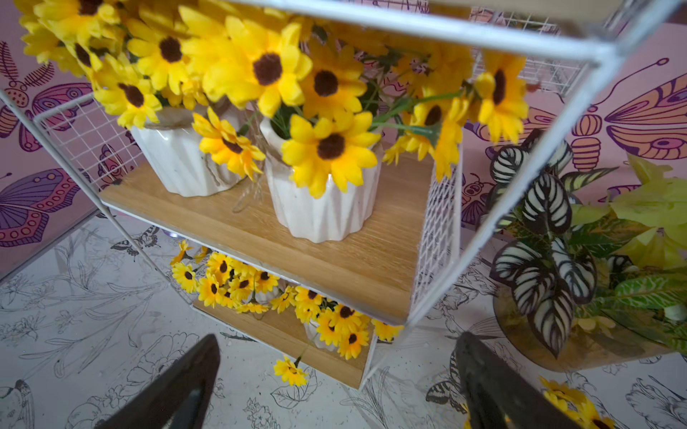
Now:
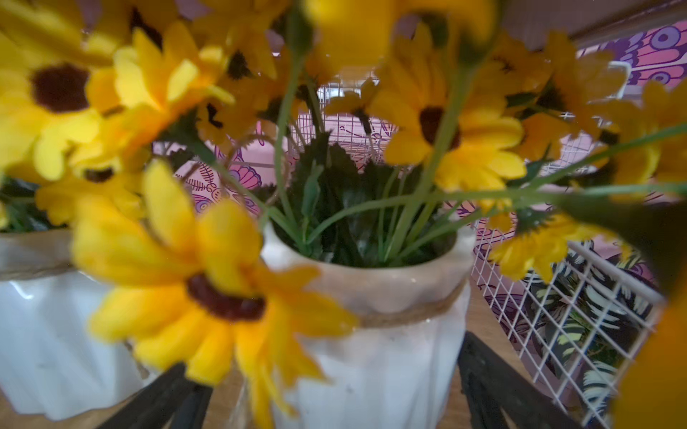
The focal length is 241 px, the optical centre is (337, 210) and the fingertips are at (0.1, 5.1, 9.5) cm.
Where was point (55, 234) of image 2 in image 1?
[170, 110]
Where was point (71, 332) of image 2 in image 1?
[184, 157]
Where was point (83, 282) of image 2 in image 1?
[184, 134]
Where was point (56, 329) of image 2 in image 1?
[178, 155]
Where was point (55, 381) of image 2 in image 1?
[181, 179]
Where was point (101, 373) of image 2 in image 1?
[199, 179]
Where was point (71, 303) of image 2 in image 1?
[181, 143]
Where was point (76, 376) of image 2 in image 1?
[189, 178]
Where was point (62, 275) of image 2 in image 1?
[175, 129]
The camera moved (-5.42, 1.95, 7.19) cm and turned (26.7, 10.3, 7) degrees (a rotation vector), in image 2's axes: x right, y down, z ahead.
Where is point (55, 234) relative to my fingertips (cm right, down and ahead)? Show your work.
In image 1: (170, 110)
Lens distortion: small
Corrected for the turn = (170, 110) rotated by (-26.7, -10.3, -7) degrees = (105, 247)
Disparity in x = 105 − 55 = 50 px
Pixels from centre = 105 − 337 = -232 px
Depth = (focal length × move right − pixels from centre × move ahead) ÷ disparity = (241 × (-5.42) − (-232) × 7.19) ÷ 50 = (-1306.22 − (-1668.08)) ÷ 50 = 361.86 ÷ 50 = 7.2 cm
Right of the camera = (x − centre x) × depth ÷ focal length = (55 − 337) × 7.2 ÷ 241 = -8.4 cm
Down from the camera = (y − centre y) × depth ÷ focal length = (234 − 210) × 7.2 ÷ 241 = 0.7 cm
Offset = (right, down, depth) − fingertips = (-8.4, 0.7, 7.2) − (0.1, 5.1, 9.5) = (-8.5, -4.4, -2.3) cm
Is that point where the fingertips would close? no
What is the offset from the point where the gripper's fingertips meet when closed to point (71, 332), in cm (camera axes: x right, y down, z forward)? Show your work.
In image 1: (184, 157)
Lens distortion: small, but non-square pixels can throw off triangulation
Estimated depth ≈ 9.0 cm
Right of the camera ≈ -10.0 cm
Down from the camera ≈ 4.3 cm
Offset = (right, down, depth) − fingertips = (-10.0, 4.3, 9.0) − (0.1, 5.1, 9.5) = (-10.1, -0.8, -0.5) cm
Is that point where the fingertips would close? no
